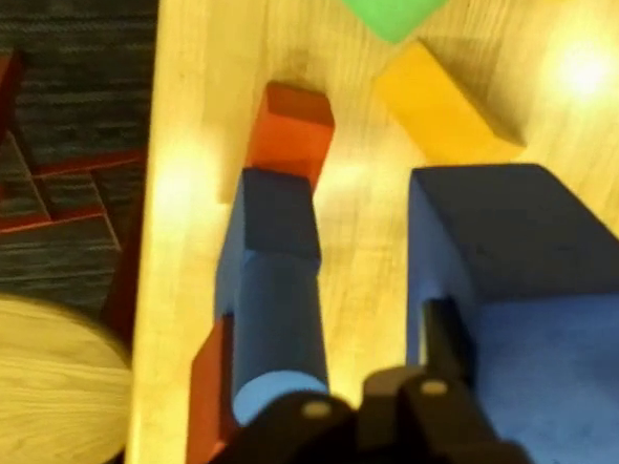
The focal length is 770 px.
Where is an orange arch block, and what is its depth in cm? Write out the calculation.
Pixel: (295, 119)
Edge pixels: (280, 172), (306, 89)
Size in pixels = √((306 - 280)² + (172 - 89)²) = 87 px
True size ≈ 4.8 cm
Depth = focal length · true size / size in pixels = 770 · 4.8 / 87 = 42.5 cm
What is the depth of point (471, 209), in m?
0.174
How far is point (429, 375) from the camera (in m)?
0.129
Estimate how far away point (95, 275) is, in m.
1.623
